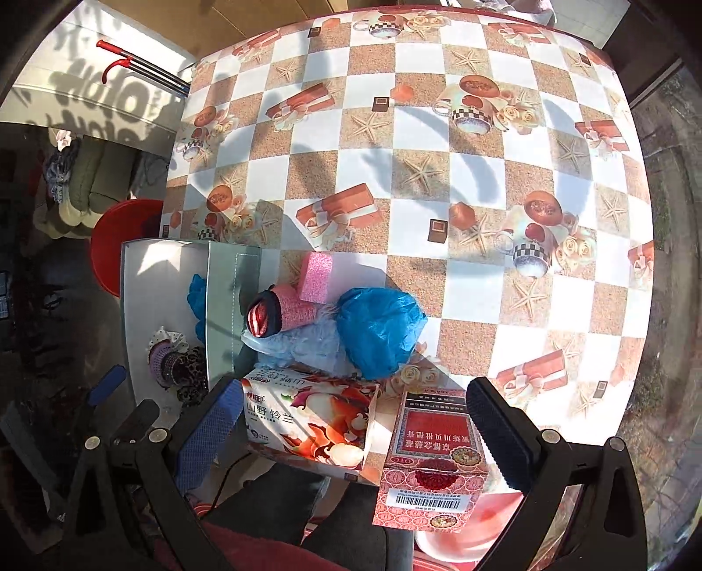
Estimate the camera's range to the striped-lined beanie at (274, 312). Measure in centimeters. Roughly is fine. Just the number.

26

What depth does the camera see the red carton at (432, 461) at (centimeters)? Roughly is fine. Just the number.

16

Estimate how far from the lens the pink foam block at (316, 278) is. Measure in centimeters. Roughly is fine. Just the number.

25

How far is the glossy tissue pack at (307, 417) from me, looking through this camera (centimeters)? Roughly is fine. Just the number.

27

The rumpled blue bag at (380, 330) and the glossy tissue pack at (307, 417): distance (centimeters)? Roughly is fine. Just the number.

12

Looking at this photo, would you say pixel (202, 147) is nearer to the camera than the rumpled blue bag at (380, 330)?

nope

